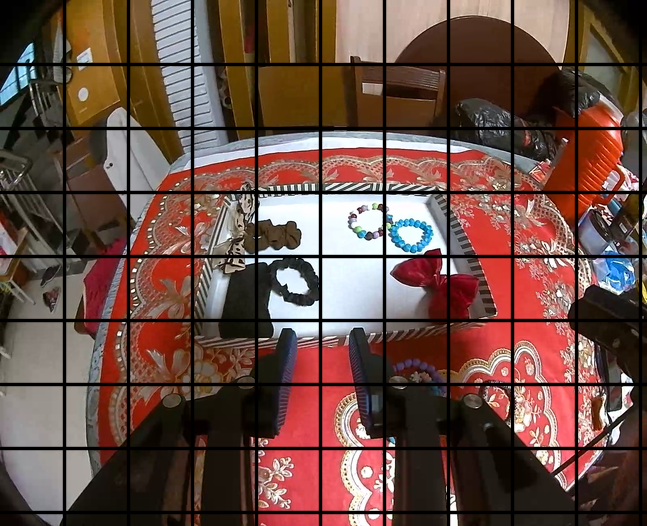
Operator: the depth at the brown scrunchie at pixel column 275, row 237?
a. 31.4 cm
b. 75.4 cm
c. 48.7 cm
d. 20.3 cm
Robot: a
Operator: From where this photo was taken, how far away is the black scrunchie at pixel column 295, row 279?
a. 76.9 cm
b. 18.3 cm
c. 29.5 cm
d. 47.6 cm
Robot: c
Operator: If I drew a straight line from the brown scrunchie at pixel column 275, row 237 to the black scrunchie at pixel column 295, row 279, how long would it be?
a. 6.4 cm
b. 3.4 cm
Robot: a
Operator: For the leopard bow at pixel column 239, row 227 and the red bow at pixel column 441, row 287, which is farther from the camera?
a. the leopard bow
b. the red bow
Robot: a
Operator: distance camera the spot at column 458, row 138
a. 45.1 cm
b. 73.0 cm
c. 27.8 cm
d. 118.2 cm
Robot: b
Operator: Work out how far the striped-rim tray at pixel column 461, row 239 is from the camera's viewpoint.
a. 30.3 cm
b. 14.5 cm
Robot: a
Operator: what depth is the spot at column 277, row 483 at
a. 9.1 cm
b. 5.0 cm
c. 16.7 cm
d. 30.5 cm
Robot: c
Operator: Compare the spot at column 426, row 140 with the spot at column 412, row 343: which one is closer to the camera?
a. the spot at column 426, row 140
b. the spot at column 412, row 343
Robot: b
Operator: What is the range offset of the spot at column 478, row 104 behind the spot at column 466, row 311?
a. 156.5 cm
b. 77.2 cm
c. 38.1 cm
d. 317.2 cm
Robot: c
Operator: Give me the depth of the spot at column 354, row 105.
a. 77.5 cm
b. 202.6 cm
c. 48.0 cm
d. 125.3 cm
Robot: a
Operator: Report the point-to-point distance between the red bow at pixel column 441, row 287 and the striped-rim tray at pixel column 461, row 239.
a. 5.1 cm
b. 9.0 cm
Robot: b
